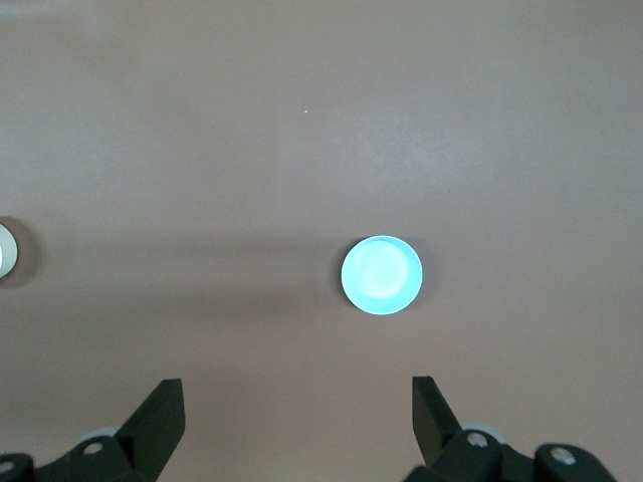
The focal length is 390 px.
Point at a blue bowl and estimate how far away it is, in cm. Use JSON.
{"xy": [382, 275], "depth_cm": 61.3}
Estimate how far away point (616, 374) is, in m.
0.633
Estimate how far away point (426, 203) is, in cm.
61.0
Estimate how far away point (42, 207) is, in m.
0.633
